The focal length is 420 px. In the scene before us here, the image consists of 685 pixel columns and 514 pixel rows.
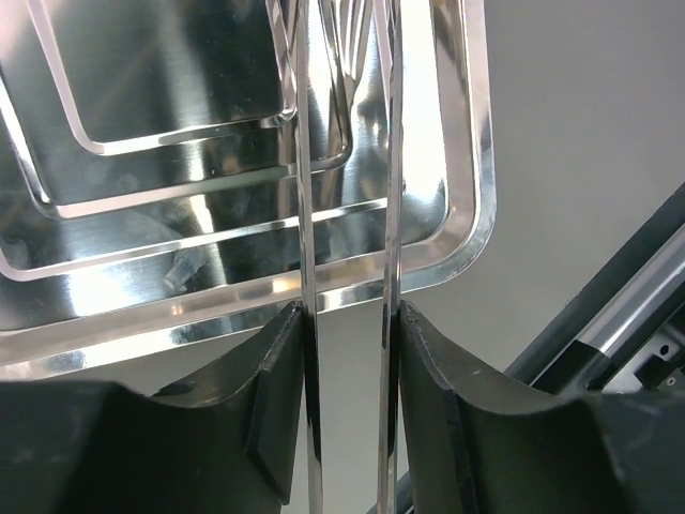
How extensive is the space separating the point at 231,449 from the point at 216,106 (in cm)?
14.8

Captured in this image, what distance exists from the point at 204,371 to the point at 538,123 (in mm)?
193

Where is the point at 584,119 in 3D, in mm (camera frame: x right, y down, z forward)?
(120, -70, 210)

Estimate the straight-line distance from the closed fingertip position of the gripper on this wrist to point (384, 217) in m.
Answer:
0.064

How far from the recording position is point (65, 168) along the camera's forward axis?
0.542ft

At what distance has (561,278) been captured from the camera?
0.231 m

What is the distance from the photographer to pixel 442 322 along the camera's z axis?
8.73 inches

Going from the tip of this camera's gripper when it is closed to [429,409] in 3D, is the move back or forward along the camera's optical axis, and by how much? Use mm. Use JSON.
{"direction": "back", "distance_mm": 66}

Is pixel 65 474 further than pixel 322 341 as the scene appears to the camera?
No

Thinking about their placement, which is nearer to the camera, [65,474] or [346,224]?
[65,474]

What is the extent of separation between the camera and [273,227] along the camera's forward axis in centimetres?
18.9

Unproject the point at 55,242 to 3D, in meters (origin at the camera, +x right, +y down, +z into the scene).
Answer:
(-0.121, -0.006, 0.171)

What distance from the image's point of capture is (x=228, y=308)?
190 millimetres

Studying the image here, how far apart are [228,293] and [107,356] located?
0.057 meters

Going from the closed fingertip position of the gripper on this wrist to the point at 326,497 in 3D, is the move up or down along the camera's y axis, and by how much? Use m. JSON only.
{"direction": "down", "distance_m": 0.116}

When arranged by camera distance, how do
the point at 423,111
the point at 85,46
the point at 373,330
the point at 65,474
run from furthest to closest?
the point at 373,330
the point at 423,111
the point at 85,46
the point at 65,474

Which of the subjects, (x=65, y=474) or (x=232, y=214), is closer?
(x=65, y=474)

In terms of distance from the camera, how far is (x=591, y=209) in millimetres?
224

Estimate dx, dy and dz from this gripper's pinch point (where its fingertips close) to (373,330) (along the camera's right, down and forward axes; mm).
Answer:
(12, 18, 64)

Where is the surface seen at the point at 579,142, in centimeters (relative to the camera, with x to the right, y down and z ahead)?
(11.9, -5.9, 21.2)

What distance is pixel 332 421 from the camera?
22.2 centimetres

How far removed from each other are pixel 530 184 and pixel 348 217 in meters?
0.096

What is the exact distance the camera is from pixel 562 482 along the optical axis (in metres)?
0.038

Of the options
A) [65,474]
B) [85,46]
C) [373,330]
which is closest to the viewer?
[65,474]

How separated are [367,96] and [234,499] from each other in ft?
0.531

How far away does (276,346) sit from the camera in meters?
0.102

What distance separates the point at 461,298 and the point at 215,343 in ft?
0.415
